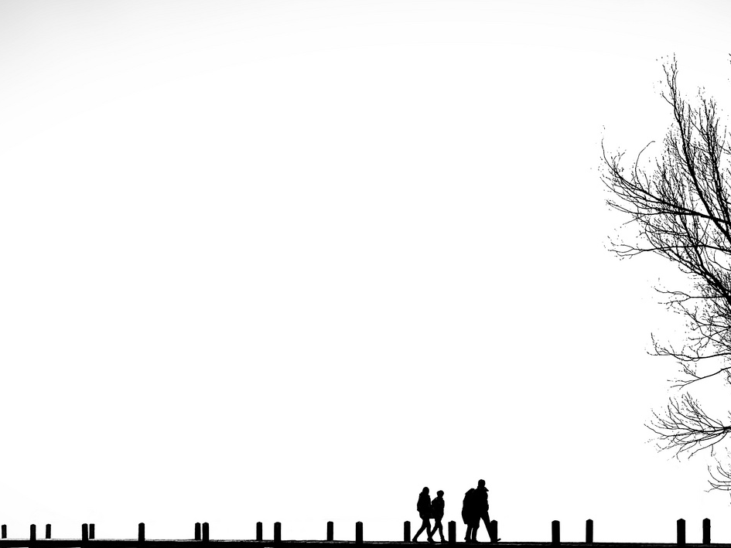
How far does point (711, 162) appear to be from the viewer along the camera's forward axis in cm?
2611

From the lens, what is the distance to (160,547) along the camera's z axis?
4453cm

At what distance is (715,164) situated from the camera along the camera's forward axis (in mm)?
26043

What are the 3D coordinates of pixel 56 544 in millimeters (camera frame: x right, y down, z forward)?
(-13985, 12269, 47933)

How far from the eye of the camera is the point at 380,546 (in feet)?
130

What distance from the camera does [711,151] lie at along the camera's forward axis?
86.2 ft

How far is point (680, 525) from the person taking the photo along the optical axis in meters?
35.4

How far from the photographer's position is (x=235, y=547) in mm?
42405

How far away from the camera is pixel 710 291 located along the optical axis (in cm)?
2580

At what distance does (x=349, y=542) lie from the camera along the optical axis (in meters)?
41.2
